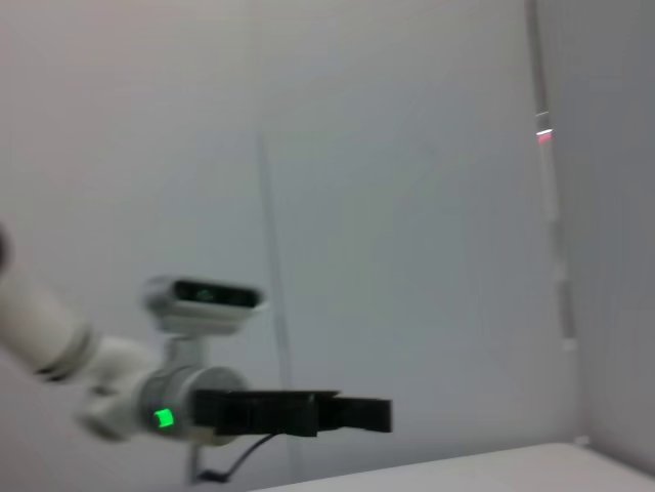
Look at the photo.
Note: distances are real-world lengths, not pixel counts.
### Next, the distance between pixel (632,117) and pixel (508,292).
around 29.9 centimetres

### which is deeper pixel (365,97) or pixel (632,117)
pixel (365,97)

### Tell me the distance between the camera and pixel (510,413).
around 90.9 centimetres

### Measure pixel (233,261) to pixel (365,97), straight line.
around 29.3 centimetres

### For my depth test, please say which of pixel (150,279) and pixel (508,292) is the farther object.
pixel (508,292)

### Where along the depth axis is pixel (233,261), counting from the camera?
around 81.9 centimetres

### What distance separates pixel (321,347) from the camera?
around 84.5 centimetres

